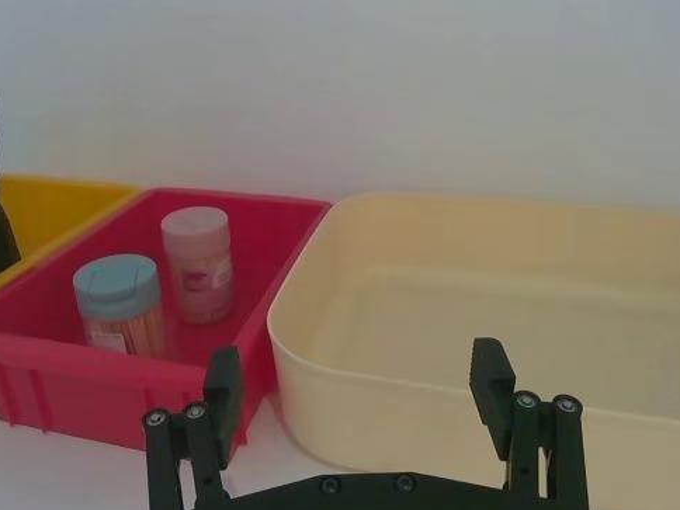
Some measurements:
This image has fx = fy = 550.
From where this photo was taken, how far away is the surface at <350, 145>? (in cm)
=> Around 52.5 centimetres.
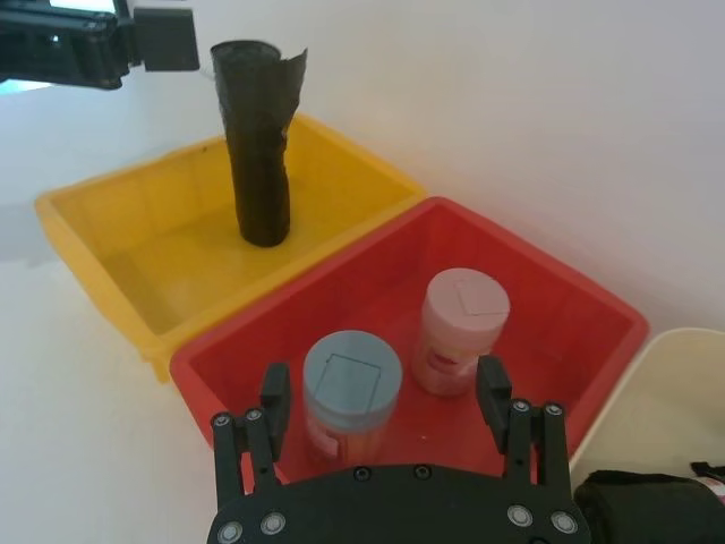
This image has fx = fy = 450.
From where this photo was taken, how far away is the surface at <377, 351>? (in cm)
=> Around 23.1 centimetres.
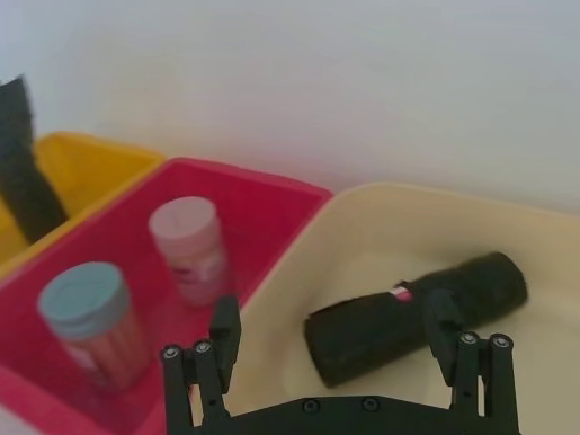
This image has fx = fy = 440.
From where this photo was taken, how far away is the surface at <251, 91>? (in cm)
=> Around 43.3 centimetres.
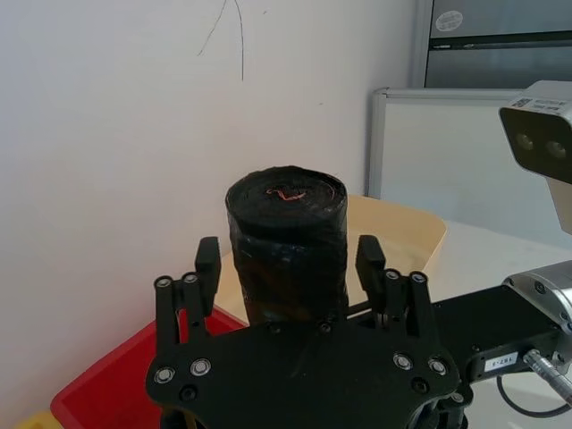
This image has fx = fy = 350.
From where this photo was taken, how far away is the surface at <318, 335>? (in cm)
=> Around 12.0 centimetres.
